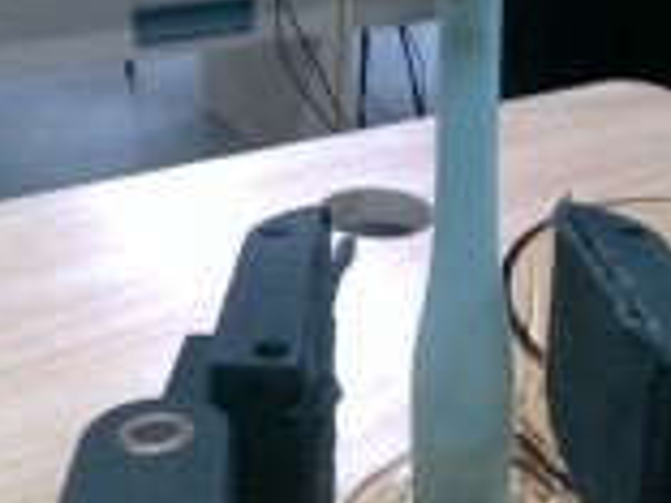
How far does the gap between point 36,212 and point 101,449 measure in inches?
13.60

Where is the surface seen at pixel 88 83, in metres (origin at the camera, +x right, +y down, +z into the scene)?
(-0.658, -0.449, 2.479)

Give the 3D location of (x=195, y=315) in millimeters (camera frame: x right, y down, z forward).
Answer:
(-48, 22, 324)

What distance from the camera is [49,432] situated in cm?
26.8

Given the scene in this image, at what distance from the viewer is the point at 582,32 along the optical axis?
1557mm

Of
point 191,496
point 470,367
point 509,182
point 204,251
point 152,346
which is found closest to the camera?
point 191,496

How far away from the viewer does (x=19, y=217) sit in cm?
39.2

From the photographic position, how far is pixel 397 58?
184.8 centimetres

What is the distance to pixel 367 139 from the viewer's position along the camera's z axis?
480mm

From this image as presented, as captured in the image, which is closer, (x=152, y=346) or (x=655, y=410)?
(x=655, y=410)

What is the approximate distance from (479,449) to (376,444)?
0.179 m

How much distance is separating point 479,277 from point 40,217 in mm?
334

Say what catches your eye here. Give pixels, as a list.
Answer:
- pale toothbrush [466, 148]

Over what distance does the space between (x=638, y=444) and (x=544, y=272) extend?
3.23 inches

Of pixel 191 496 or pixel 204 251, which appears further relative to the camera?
pixel 204 251

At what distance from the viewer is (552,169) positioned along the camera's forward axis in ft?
1.476

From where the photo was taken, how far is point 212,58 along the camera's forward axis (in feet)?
7.171

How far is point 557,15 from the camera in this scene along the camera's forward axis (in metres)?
1.509
